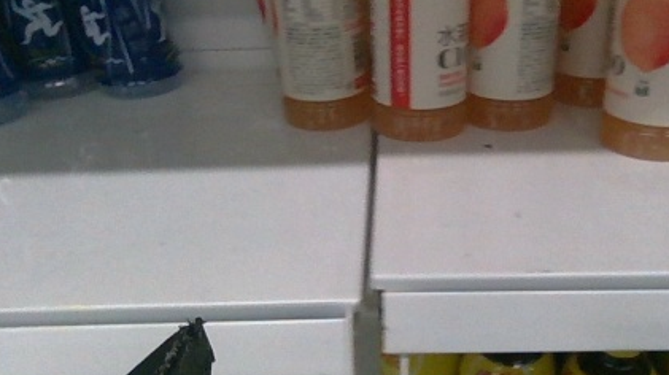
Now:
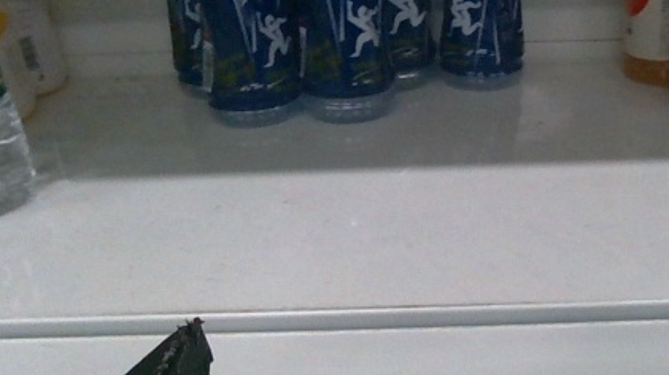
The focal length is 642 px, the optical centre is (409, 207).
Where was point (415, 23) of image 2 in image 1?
[50, 33]
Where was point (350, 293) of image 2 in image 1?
out of view
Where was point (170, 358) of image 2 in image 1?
on the gripper
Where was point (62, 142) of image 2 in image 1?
out of view
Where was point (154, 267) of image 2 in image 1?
out of view
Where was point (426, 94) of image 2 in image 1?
[68, 102]
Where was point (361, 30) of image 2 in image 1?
out of view
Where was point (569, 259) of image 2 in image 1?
out of view
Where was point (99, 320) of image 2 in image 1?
out of view
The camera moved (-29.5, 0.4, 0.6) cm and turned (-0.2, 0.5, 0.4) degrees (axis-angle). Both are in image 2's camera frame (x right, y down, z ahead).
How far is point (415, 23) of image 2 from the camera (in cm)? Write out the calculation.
Same point in image 1: (50, 33)
Lens distortion: small
Corrected for the turn = (50, 33) rotated by (0.2, -0.5, -0.4) degrees = (41, 32)
Disparity in x = 41 − 415 = -374 px
Pixels from centre = 41 − 409 = -368 px
Depth = (focal length × move right − pixels from centre × move ahead) ÷ disparity = (642 × (-29.5) − (-368) × 0.6) ÷ (-374) = (-18939 − (-220.8)) ÷ (-374) = -18718.2 ÷ (-374) = 50.0 cm
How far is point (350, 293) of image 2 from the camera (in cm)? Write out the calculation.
Same point in image 1: out of view, so can't triangulate
Depth ≈ 29.3 cm
